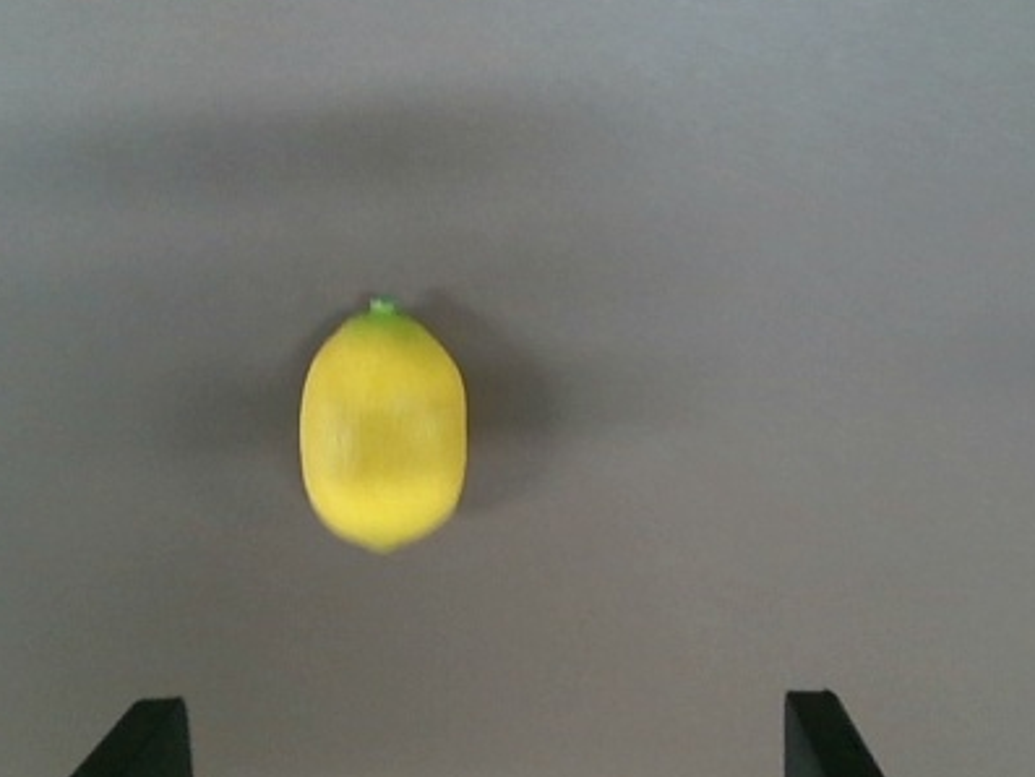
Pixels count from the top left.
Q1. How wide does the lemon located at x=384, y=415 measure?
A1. Approximately 2.3 inches.

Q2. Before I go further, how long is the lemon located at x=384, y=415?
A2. Approximately 3.7 inches.

